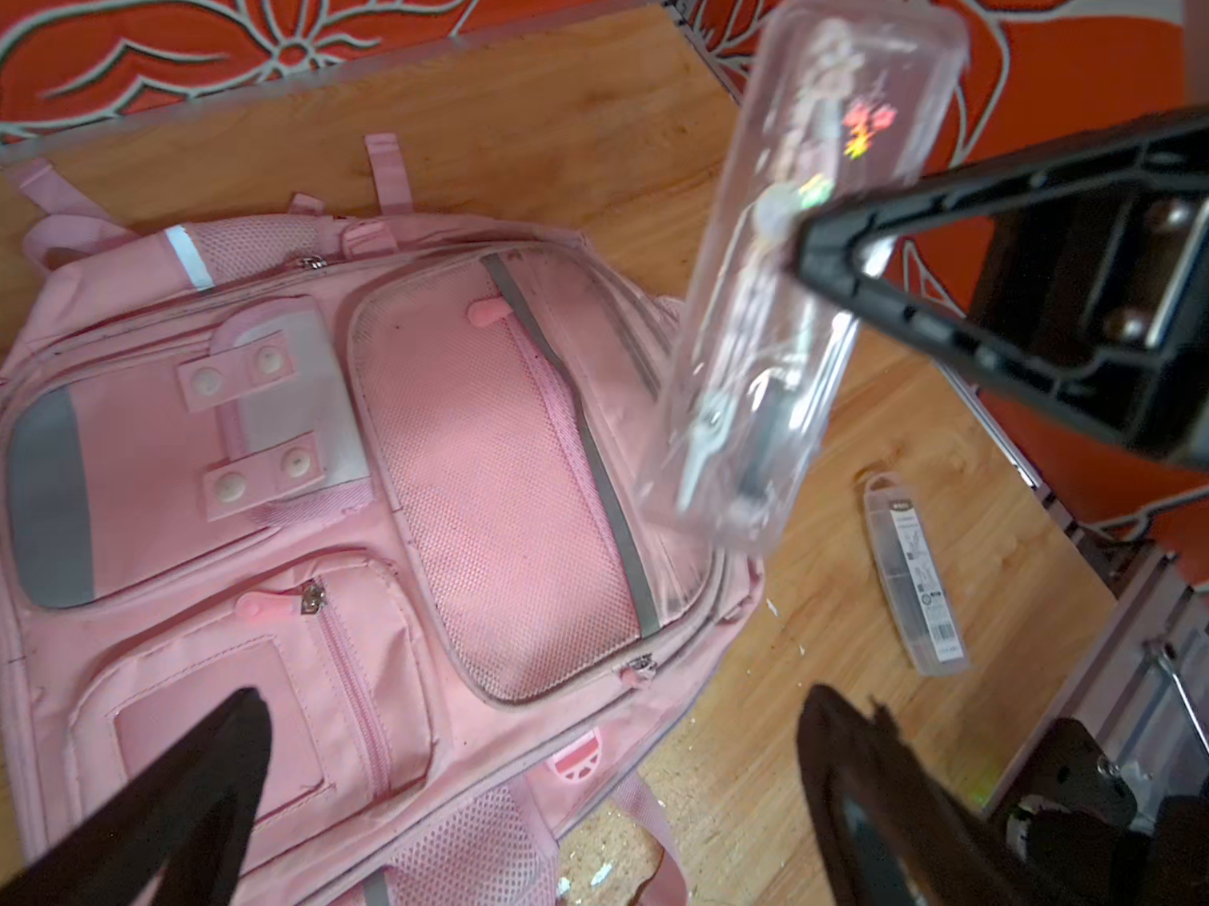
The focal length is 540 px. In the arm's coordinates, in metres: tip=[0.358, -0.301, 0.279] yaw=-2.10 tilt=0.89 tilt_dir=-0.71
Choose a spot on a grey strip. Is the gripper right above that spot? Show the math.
Grey strip: pixel (46, 477)
Spot straight below the gripper: (438, 681)
Offset right in the image: about -0.200 m
Offset up in the image: about 0.088 m
Image right, in the arm's axes = (cos(yaw), sin(yaw)) = (cos(-2.10), sin(-2.10)) = (-0.505, -0.863)
Image up, in the arm's axes = (-sin(yaw), cos(yaw)) = (0.863, -0.505)
Move = offset right * image right + offset up * image up = -0.200 * (-0.505, -0.863) + 0.088 * (0.863, -0.505) = (0.177, 0.128) m
Target = tip + move = (0.358, -0.301) + (0.177, 0.128) = (0.535, -0.173) m
Distance to move = sqrt(0.177^2 + 0.128^2) = 0.218 m
Lined up (within 0.02 m)? 0.218 >= 0.02, so no
